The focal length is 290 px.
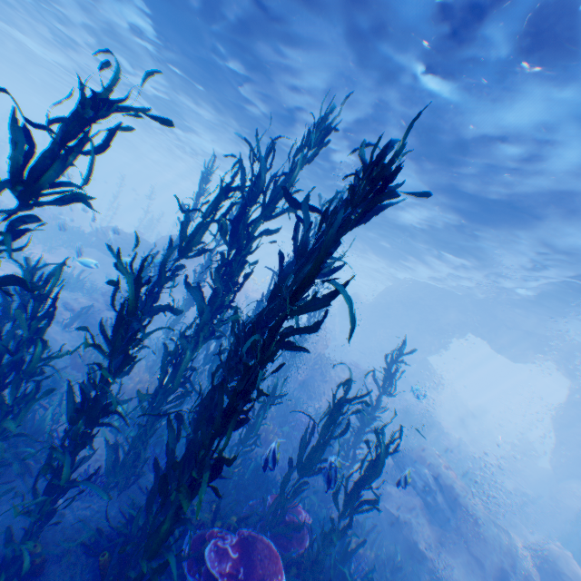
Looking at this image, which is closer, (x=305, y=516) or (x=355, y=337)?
(x=305, y=516)

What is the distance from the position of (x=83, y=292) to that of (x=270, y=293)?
16.6 m

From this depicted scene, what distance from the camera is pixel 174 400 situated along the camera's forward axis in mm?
5617

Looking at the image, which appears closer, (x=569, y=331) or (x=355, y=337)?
(x=569, y=331)

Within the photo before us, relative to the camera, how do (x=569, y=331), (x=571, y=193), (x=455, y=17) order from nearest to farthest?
(x=455, y=17) < (x=571, y=193) < (x=569, y=331)

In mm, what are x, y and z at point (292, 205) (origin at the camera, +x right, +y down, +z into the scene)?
(34, -1269, 4344)

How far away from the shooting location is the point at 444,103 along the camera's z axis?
839cm

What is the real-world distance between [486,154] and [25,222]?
11.9 meters

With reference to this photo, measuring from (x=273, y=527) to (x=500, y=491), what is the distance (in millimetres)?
22048

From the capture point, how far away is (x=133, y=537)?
4.35 meters

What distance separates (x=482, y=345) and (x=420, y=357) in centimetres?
3918

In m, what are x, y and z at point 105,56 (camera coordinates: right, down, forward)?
(-11.29, -14.28, 17.75)

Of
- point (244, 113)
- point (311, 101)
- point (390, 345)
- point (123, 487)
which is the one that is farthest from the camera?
point (390, 345)

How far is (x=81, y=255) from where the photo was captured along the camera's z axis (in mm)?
11250

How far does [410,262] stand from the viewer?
27.0 m

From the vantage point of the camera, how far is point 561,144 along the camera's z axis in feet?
25.4

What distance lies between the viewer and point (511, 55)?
20.8ft

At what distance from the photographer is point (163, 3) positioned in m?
10.5

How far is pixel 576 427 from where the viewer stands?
22.5 meters

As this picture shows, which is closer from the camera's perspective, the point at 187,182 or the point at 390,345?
the point at 390,345

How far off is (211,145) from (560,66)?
2282 centimetres

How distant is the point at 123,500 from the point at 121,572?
1683 millimetres

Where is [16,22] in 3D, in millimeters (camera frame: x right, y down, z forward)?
(-18785, -18411, 19938)
